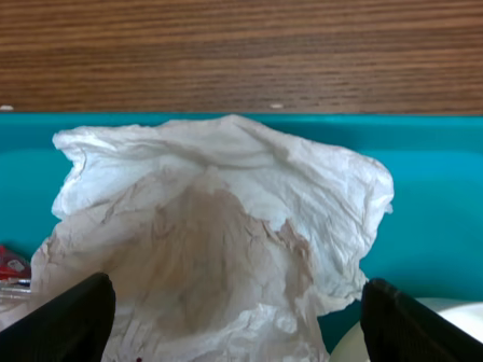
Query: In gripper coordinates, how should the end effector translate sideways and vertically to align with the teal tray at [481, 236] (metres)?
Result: right 0.114, then down 0.027
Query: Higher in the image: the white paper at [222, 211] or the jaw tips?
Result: the white paper at [222, 211]
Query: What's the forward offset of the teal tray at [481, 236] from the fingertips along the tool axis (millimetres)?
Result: 61
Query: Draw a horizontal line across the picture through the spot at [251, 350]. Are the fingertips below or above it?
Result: above
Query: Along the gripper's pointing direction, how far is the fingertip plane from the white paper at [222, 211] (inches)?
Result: 1.8
